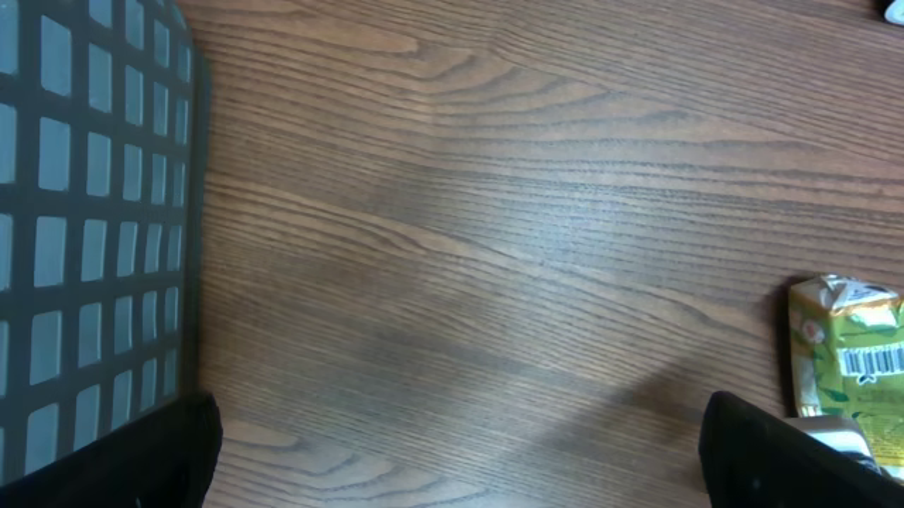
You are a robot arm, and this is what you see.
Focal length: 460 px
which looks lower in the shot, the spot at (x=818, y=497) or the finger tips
The spot at (x=818, y=497).

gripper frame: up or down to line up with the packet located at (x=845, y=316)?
Down.

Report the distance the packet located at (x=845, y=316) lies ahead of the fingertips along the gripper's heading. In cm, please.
About 15.7 cm.

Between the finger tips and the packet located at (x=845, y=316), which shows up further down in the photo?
The finger tips.

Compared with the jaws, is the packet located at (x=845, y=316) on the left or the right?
Right.

